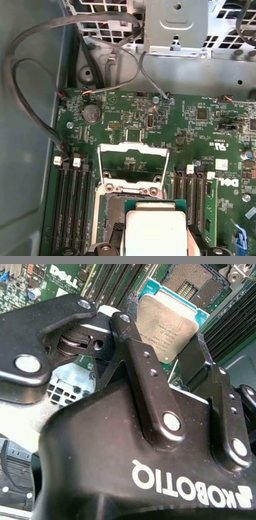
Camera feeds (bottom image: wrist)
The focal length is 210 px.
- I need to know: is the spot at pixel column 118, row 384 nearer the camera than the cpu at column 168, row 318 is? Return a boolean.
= True
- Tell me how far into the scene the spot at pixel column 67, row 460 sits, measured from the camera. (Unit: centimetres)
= 5.0
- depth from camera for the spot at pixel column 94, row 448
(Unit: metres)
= 0.053
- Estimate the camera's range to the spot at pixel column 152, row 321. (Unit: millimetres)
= 125
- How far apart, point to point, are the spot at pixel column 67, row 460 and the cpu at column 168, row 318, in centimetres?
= 10.2
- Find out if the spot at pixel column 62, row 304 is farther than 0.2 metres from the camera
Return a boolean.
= False
